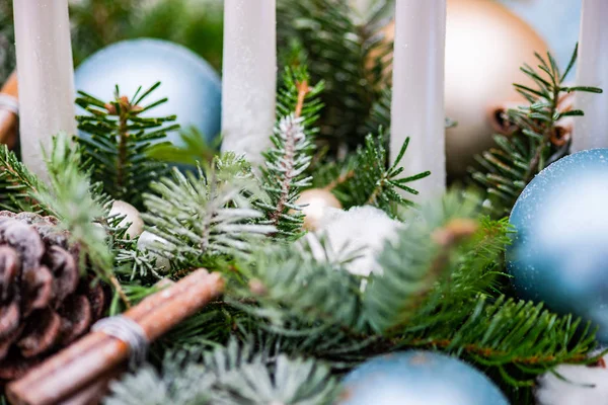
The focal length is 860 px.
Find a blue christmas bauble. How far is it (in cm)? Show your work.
Position in the image: (152, 69)
Edge pixels: (88, 58), (220, 102)
Size in the image = sqrt((220 - 88)^2 + (102 - 58)^2) = 139 px
Real size: about 6.2 cm
Distance from the camera = focal length * real size / size in the image = 860 * 6.2 / 139 = 38.4 cm
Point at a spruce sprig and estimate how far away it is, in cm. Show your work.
Position in the image: (528, 136)
Edge pixels: (491, 213), (577, 47)
Size in the image = sqrt((577 - 491)^2 + (213 - 47)^2) = 187 px
Real size: about 7.8 cm
Distance from the camera = focal length * real size / size in the image = 860 * 7.8 / 187 = 35.9 cm
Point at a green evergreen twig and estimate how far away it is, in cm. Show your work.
Position in the image: (123, 143)
Edge pixels: (117, 86), (133, 205)
Size in the image = sqrt((133 - 117)^2 + (205 - 86)^2) = 120 px
Real size: about 4.8 cm
Distance from the camera = focal length * real size / size in the image = 860 * 4.8 / 120 = 34.4 cm
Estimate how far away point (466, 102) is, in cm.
38.8
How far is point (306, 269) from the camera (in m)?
0.265
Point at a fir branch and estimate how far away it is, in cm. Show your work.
Position in the image: (508, 337)
Edge pixels: (406, 331), (593, 345)
Size in the image = sqrt((593 - 406)^2 + (345 - 331)^2) = 188 px
Real size: about 6.2 cm
Distance from the camera = focal length * real size / size in the image = 860 * 6.2 / 188 = 28.4 cm
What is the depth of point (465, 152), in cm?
39.5
